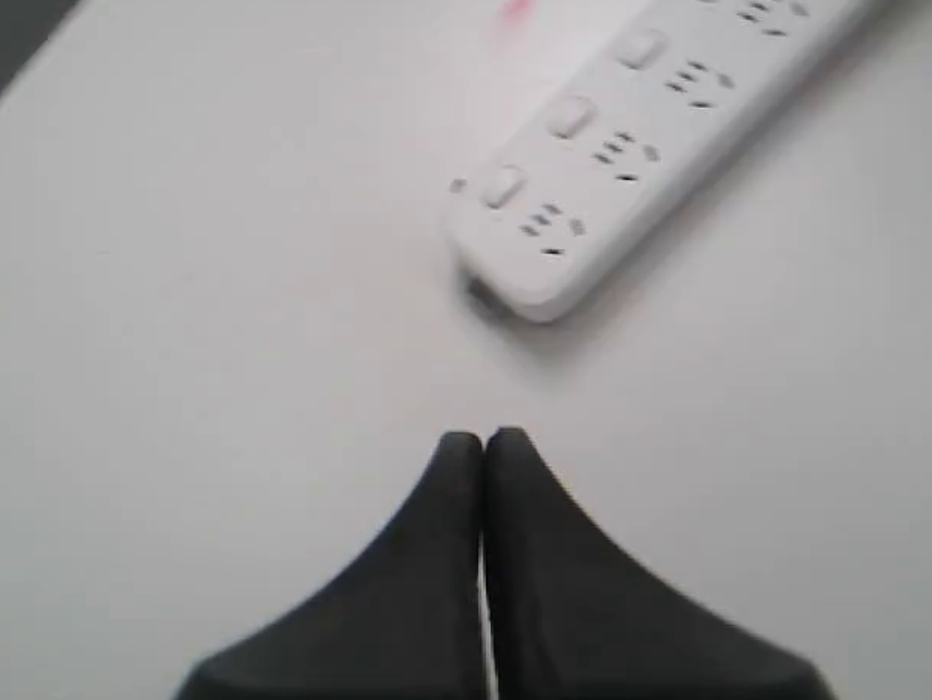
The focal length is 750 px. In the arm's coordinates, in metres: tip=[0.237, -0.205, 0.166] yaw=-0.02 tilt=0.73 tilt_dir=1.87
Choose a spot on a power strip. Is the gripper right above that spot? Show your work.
Power strip: pixel (663, 117)
Where the gripper would land: (610, 549)
Offset right in the image ≈ 0.033 m
Offset up in the image ≈ 0.165 m
Image right, in the arm's axes = (cos(yaw), sin(yaw)) = (cos(-0.02), sin(-0.02)) = (1.000, -0.020)
Image up, in the arm's axes = (-sin(yaw), cos(yaw)) = (0.020, 1.000)
Move = offset right × image right + offset up × image up = 0.033 × (1.000, -0.020) + 0.165 × (0.020, 1.000) = (0.036, 0.164) m
New position = tip + move = (0.237, -0.205) + (0.036, 0.164) = (0.273, -0.041) m
Distance to move = √(0.036² + 0.164²) = 0.168 m
Lined up (within 0.02 m)? 0.168 ≥ 0.02, so no
